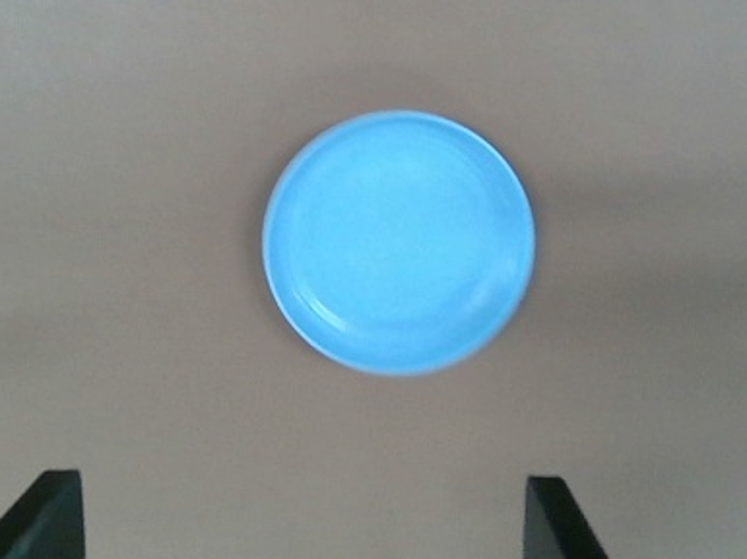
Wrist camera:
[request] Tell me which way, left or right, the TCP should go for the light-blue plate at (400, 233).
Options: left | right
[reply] right
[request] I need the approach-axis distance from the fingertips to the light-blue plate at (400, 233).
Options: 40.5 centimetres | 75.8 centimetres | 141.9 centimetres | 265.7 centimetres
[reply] 40.5 centimetres
